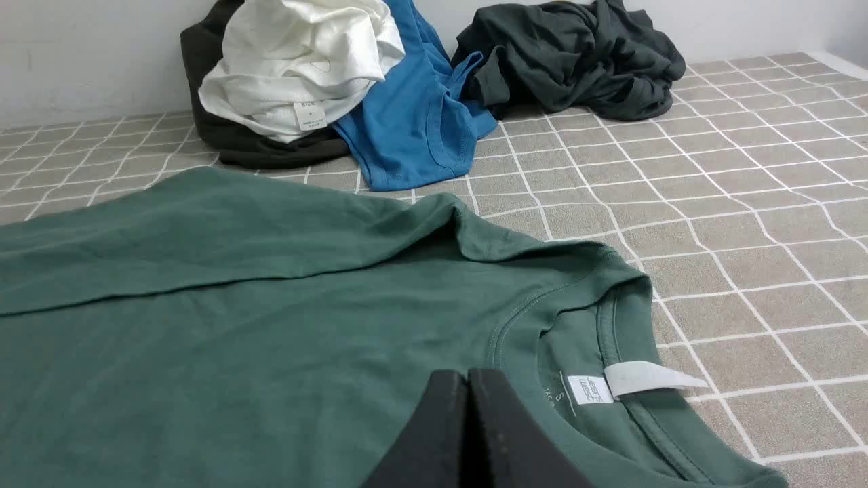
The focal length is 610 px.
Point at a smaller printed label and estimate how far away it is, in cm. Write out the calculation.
Position in the image: (590, 390)
Endpoints: (571, 390), (608, 388)
Apparent span = sqrt((608 - 571)^2 + (390 - 388)^2) = 37 px
True span: about 1.9 cm
Distance from the camera = focal length * true span / apparent span = 610 * 1.9 / 37 = 31.3 cm
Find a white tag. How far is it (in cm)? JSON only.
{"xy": [652, 378], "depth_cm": 31.0}
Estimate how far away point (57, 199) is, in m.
0.561
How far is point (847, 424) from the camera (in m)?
0.285
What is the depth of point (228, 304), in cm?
40.4
